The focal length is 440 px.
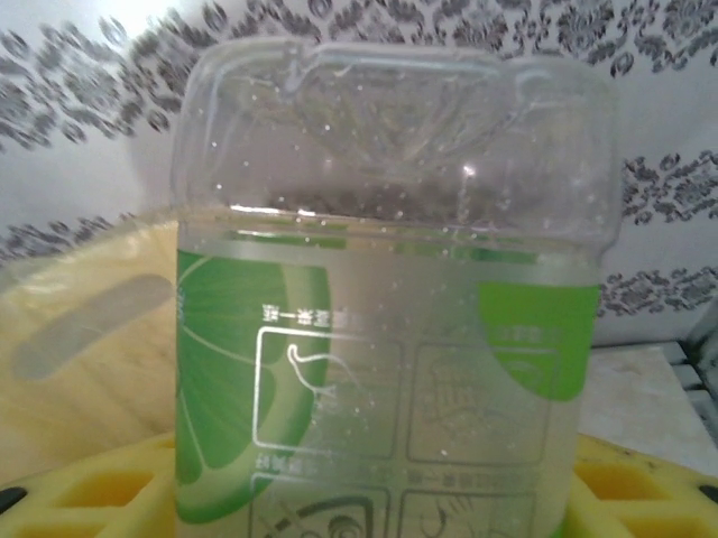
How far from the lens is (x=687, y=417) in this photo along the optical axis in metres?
0.424

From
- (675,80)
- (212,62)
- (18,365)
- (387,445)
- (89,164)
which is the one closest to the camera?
(387,445)

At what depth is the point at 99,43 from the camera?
25.3cm

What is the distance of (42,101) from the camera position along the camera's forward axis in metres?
0.277

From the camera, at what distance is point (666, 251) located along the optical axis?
39.4cm

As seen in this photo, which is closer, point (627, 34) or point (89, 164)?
point (627, 34)

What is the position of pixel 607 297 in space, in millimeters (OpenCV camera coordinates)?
(251, 24, 443)

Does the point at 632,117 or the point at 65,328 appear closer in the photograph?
the point at 65,328

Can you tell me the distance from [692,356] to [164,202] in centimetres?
56.0

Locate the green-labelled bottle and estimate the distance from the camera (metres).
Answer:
(381, 336), 0.054 metres

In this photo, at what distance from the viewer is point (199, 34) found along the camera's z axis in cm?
25.1

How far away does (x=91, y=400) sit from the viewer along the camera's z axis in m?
0.260

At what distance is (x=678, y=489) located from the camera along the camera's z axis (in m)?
0.063

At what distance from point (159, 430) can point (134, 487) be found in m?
0.274

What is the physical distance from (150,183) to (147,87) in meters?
0.075

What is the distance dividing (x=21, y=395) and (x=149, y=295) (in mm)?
78

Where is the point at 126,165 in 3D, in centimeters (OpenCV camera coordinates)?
(-16.7, -7.8, 31.3)

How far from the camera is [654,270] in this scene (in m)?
0.413
